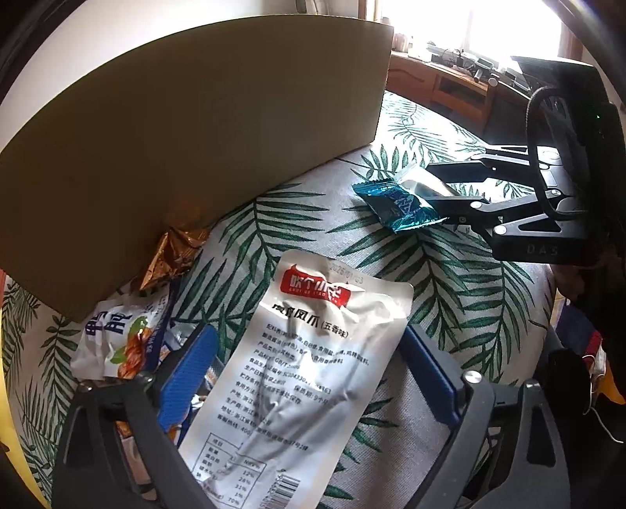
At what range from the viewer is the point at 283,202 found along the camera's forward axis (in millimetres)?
164

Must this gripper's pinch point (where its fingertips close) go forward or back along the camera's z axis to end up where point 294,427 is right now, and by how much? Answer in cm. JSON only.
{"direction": "back", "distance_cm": 4.3}

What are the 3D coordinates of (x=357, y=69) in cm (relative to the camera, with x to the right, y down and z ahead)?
(3.2, -13.4, 12.8)

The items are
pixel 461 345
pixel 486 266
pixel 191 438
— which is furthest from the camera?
pixel 486 266

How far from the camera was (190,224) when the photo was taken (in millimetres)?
138

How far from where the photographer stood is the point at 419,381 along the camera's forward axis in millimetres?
82

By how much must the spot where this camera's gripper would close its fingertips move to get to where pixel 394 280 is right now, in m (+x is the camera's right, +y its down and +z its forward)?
(0.048, -0.023, 0.002)

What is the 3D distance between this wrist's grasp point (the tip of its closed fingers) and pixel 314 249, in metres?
0.043

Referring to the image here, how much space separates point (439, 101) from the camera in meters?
0.873

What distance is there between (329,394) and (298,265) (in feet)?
0.234

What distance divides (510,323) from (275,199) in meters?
0.184

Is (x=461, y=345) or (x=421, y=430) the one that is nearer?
(x=421, y=430)

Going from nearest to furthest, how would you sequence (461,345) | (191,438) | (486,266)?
(191,438) → (461,345) → (486,266)

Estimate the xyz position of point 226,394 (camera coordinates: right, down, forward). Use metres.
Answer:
(-0.040, 0.063, 0.095)

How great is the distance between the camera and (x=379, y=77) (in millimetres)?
146

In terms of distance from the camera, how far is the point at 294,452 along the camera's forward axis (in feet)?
0.268

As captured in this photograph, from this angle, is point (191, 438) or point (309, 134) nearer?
point (191, 438)

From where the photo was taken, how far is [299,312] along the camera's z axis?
0.119 m

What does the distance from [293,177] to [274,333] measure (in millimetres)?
119

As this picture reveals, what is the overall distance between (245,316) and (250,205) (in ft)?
0.263

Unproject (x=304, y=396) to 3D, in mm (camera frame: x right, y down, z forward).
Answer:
(-3, 59, 94)

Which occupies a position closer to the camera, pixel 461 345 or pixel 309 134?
pixel 461 345

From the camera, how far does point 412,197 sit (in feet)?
0.466

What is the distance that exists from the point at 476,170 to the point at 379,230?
10.1 cm

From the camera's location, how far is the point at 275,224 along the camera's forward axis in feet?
0.504

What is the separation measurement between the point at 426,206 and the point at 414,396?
109 millimetres

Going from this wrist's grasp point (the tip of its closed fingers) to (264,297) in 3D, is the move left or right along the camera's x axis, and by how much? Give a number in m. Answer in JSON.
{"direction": "left", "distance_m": 0.025}
